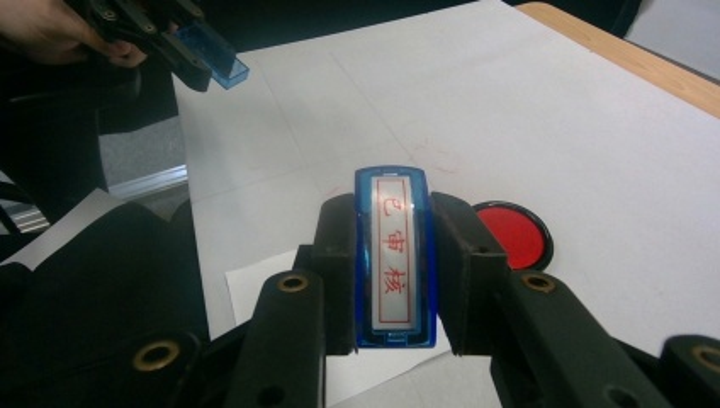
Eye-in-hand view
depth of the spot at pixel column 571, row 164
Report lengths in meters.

0.331 metres

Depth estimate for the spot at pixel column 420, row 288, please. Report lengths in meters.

0.090 metres

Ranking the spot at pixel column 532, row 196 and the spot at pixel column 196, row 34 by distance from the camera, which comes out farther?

the spot at pixel column 532, row 196

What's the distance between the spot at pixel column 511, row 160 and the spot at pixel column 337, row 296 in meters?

0.303 metres

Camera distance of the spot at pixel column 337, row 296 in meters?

0.078 metres

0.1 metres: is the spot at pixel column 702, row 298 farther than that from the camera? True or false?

true

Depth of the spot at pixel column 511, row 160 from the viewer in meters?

0.337 metres

